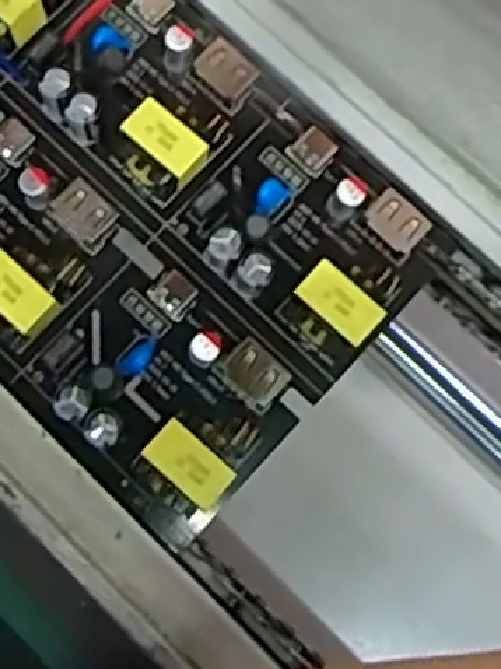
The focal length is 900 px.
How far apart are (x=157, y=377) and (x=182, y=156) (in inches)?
1.94

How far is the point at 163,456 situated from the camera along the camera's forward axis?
0.18 metres

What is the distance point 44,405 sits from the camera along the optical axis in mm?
196

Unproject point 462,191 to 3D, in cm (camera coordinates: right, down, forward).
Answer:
(4.7, -3.2, 20.3)

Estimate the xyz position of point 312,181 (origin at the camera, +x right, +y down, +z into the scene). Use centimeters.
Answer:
(1.4, -3.6, 20.7)

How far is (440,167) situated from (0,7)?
0.10 metres

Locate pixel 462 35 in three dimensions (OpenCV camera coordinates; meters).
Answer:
(0.048, -0.067, 0.201)

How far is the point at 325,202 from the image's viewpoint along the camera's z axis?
0.678 feet

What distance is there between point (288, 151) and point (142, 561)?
0.10 m

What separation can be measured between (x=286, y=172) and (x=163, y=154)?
31mm

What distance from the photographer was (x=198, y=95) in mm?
207

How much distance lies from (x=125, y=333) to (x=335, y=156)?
0.06 meters

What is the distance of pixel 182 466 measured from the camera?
18.5cm

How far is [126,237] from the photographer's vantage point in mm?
202

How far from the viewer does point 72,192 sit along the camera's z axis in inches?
7.75

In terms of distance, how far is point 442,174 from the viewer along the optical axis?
20.3 cm

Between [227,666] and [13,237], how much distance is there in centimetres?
10.2

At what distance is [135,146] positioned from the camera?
19.2cm
